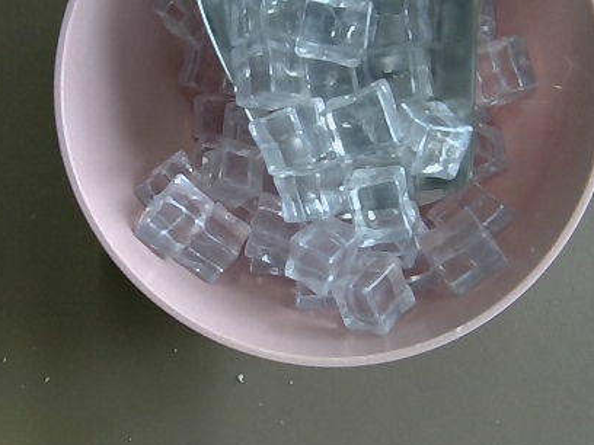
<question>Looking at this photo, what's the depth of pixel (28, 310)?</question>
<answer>~0.336 meters</answer>
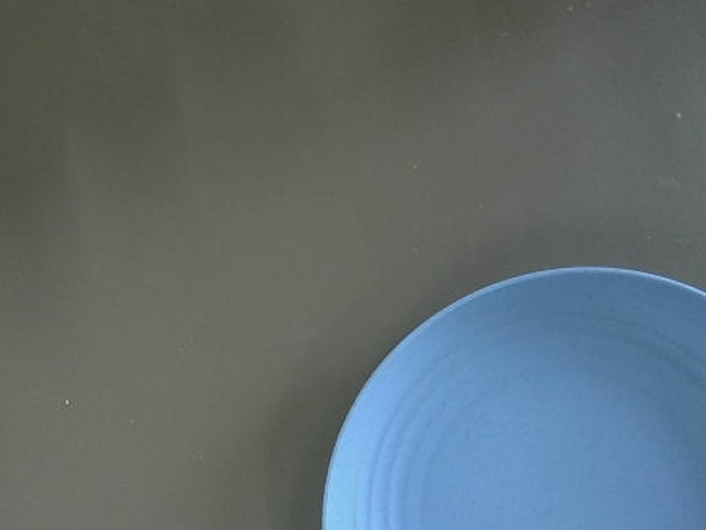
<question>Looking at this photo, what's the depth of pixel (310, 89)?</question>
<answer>~0.346 meters</answer>
